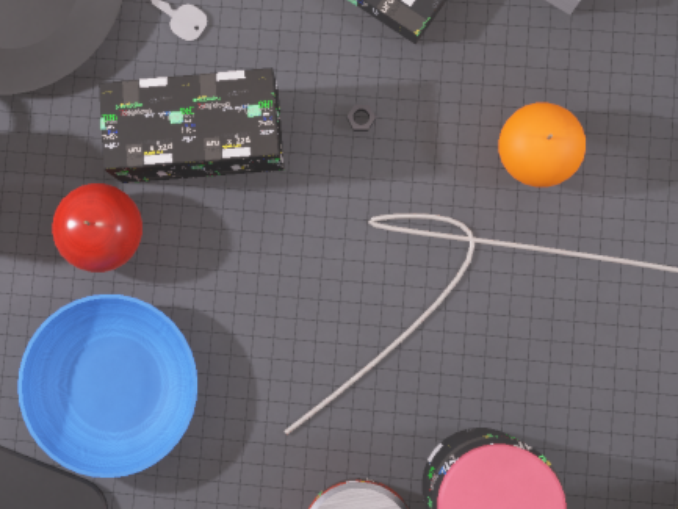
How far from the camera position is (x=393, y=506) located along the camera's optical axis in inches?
33.84

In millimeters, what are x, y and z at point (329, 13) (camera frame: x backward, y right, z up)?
(-924, -7, 191)

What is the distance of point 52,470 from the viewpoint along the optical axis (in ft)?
2.912

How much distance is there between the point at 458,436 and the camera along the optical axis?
865 mm

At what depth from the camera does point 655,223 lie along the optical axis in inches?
35.81

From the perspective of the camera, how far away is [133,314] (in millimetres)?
890

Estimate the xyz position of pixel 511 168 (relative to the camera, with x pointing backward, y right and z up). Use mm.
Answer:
(-876, 127, 64)

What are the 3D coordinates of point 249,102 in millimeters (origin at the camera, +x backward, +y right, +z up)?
(-843, -64, 110)

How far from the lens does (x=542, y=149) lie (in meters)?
0.857

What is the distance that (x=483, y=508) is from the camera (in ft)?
2.527

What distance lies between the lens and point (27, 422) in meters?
0.870

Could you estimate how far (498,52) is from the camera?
92.1 cm
